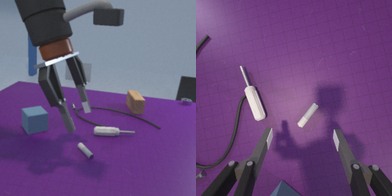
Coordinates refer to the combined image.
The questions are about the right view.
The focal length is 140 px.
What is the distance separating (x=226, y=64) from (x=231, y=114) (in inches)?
3.47

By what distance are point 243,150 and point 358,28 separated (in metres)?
0.280

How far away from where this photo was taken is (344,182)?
0.731ft

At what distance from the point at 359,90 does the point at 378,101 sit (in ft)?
0.112

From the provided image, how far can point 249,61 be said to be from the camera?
24.8 centimetres

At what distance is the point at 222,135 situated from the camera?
249 millimetres

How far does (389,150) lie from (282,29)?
26.5 centimetres

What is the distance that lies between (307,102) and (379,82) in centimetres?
12.0

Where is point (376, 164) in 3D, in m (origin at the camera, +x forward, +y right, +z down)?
(0.218, 0.130, 0.105)

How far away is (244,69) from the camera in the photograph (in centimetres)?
24.9

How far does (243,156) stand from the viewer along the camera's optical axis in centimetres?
24.3

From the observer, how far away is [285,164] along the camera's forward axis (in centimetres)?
23.5

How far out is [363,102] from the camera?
22.4cm

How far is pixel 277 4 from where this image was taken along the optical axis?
0.246 metres

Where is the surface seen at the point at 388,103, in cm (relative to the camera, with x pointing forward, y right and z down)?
(21.9, 15.0, 0.9)

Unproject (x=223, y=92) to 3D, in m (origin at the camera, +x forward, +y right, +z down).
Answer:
(0.252, -0.123, -0.010)

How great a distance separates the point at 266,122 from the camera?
0.241 m
